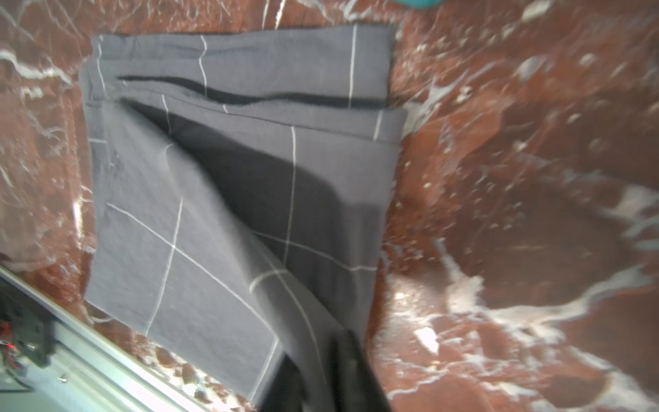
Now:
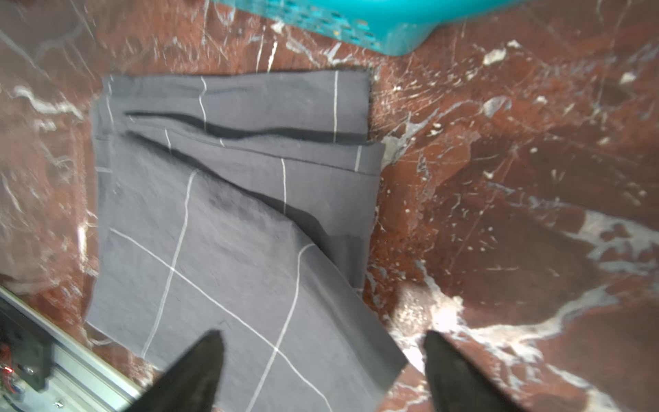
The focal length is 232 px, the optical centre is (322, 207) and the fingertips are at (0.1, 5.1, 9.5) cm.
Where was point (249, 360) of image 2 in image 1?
[254, 341]
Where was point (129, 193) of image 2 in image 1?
[128, 165]
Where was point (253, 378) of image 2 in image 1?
[259, 358]
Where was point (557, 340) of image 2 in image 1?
[582, 321]
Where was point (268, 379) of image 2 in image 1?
[273, 359]
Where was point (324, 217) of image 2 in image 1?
[337, 191]
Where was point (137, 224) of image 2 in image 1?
[136, 199]
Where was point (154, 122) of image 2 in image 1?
[151, 87]
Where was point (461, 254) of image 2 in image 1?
[484, 232]
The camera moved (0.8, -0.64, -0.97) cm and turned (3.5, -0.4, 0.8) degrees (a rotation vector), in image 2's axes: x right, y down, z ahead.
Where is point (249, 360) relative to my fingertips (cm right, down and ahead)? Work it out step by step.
Same point in image 1: (254, 341)
Lens distortion: small
With the camera's turn undone = (254, 341) rotated by (-3.5, 0.4, -0.8) degrees = (255, 361)
Parallax in x = 255 - 249 = 6 px, too small to triangulate
Depth: about 16.0 cm
Right of the camera: about -5.1 cm
Down from the camera: about 9.9 cm
Offset = (right, down, depth) - fingertips = (-5.1, 9.9, 16.0) - (0.1, 5.1, 9.5) = (-5.2, 4.8, 6.5) cm
Between the fingers? no
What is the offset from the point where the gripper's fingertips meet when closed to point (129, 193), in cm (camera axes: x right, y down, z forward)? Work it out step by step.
Same point in image 1: (128, 165)
Lens distortion: small, but non-square pixels can throw off triangulation
Depth: about 18.0 cm
Right of the camera = (x - centre x) * depth / focal length = (129 - 322) * 18.0 / 232 = -15.0 cm
Down from the camera = (y - centre y) * depth / focal length = (193 - 207) * 18.0 / 232 = -1.1 cm
Offset = (right, down, depth) - fingertips = (-15.0, -1.1, 18.0) - (0.1, 5.1, 9.5) = (-15.1, -6.2, 8.5) cm
Between the fingers? no
